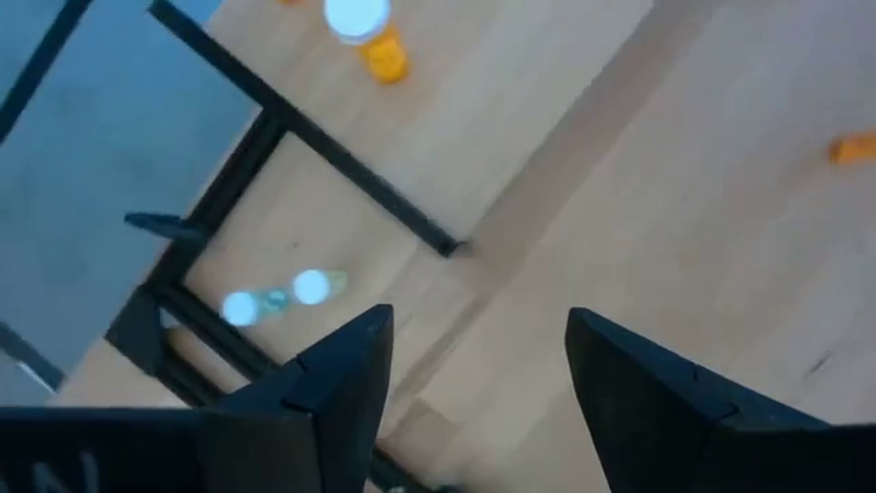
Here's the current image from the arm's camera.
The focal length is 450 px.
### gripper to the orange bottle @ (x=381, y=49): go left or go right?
Left, that's it.

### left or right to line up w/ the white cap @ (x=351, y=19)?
My answer: left.

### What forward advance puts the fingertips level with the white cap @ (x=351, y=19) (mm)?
The white cap @ (x=351, y=19): 103 mm.

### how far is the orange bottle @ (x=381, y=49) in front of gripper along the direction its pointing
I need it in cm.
13.1 cm forward.

